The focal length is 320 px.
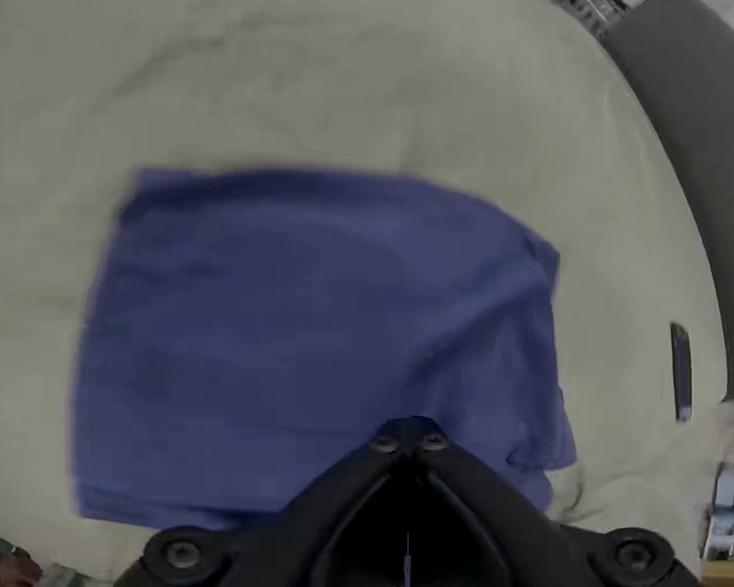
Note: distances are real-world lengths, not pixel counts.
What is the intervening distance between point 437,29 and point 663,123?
3.101 feet

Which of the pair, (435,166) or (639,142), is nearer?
(435,166)

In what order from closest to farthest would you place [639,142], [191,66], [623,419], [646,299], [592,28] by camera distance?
[191,66], [623,419], [646,299], [639,142], [592,28]

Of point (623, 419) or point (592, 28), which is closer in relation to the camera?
point (623, 419)

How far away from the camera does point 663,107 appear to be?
620 millimetres

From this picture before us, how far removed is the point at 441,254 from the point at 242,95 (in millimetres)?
169

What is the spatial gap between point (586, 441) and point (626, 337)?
132 mm

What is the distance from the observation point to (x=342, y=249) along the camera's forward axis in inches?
6.95

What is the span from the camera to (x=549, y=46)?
0.449 meters

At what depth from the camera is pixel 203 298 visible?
14.8 centimetres

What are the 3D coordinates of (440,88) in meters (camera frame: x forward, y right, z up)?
(0.255, 0.063, 0.190)

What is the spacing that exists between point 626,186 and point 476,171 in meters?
0.362

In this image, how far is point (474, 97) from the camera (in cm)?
27.3

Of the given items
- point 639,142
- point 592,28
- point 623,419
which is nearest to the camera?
point 623,419

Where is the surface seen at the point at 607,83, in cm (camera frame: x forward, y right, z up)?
(56.7, 61.5, 55.2)

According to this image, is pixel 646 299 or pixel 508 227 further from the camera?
pixel 646 299

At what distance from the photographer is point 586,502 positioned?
19.5 cm

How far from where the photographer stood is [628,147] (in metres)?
0.458

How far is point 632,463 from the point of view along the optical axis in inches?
8.79

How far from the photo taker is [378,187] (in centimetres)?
18.9

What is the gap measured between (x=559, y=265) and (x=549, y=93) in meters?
0.299

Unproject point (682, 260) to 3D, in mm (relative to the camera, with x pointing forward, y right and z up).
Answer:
(430, 619, 58)

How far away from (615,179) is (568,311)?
30.5 cm
